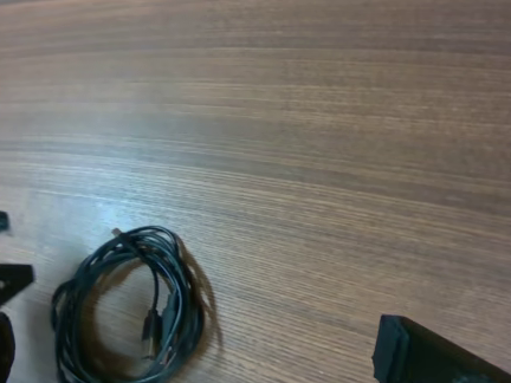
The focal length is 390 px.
Fingertips: closer than 40cm to the small plug at (153, 324)?

Yes

